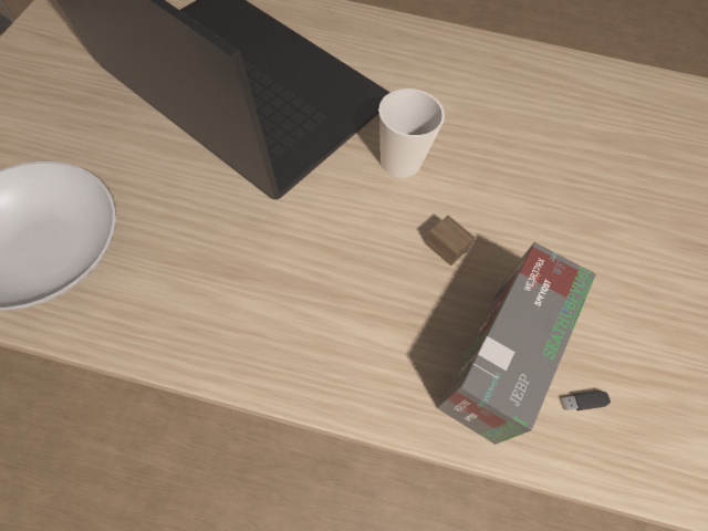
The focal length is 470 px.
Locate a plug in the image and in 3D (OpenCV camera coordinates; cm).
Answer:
(586,401), at (23.0, 13.4, 46.5)

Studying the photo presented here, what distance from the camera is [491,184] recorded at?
59.4cm

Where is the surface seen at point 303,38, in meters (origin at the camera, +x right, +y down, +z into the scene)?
(-0.073, -0.328, 0.681)

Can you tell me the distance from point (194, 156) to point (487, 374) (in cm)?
43.0

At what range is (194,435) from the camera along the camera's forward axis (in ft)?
3.805

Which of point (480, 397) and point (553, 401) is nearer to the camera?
point (480, 397)

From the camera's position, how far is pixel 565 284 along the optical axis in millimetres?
431

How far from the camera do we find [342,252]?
536 mm

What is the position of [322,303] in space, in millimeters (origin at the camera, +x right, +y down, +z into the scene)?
(-34, 41, 505)

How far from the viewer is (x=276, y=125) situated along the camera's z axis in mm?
601

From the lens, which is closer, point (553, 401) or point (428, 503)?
point (553, 401)

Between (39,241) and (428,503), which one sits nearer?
(39,241)

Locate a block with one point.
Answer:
(449,240)

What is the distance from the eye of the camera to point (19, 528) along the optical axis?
41.29 inches

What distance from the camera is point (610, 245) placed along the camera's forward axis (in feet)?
1.846

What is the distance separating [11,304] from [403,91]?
464mm

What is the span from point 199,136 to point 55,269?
218 mm

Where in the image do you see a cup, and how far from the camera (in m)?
[408,120], 0.577 m

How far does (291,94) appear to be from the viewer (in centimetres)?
62.7

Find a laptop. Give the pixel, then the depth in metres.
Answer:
(216,86), 0.425 metres

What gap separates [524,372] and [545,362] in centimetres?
2.1
